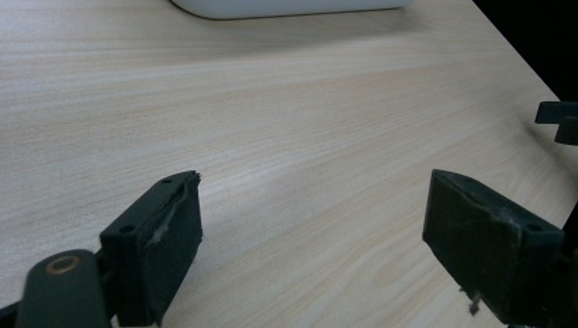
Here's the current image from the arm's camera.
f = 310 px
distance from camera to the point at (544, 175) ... 12.6 inches
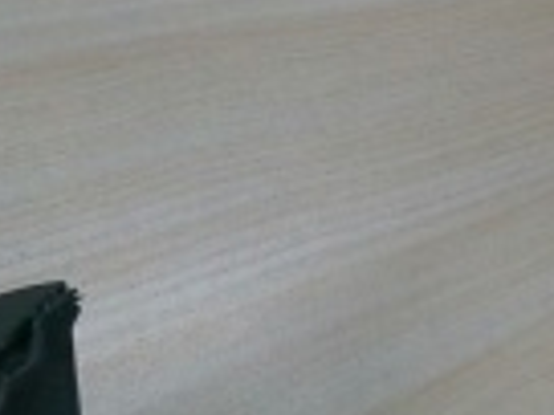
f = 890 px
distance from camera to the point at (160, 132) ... 6.4 inches
